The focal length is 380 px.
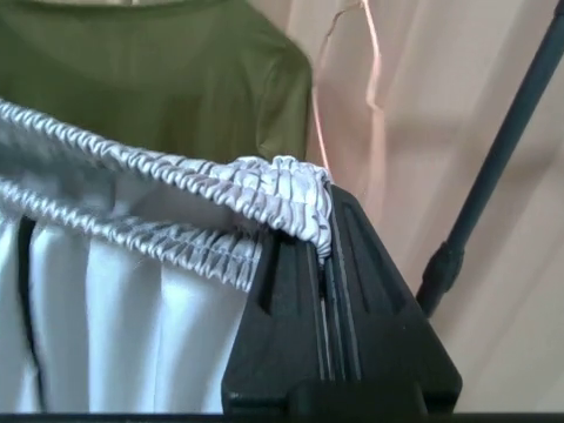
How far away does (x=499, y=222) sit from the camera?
58.1cm

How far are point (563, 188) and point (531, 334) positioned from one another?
0.919 feet

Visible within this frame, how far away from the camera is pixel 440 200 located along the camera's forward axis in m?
0.592

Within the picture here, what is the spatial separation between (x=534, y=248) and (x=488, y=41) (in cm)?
32.5

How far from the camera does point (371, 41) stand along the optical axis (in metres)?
0.513

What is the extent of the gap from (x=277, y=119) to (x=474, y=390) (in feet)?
2.176

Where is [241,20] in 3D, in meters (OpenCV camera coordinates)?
(-0.058, -0.277, 0.547)

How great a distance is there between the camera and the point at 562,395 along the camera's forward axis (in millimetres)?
716

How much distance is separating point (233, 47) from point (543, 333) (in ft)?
2.323

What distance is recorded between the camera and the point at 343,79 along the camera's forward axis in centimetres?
54.9

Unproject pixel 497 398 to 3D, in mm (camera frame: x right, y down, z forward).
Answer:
(437, 380, 748)

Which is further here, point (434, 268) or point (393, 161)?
point (393, 161)

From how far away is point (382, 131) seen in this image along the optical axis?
0.569 metres

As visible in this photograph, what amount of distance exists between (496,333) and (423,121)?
0.415 metres

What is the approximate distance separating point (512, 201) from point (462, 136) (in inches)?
5.10

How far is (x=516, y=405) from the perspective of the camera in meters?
0.764

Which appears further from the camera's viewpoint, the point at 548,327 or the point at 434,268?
the point at 548,327

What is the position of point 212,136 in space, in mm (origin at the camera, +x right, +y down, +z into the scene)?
(-114, -123, 625)

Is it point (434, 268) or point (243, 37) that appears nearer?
point (434, 268)

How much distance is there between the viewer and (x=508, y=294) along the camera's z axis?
2.068 feet

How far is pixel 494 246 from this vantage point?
0.599 metres
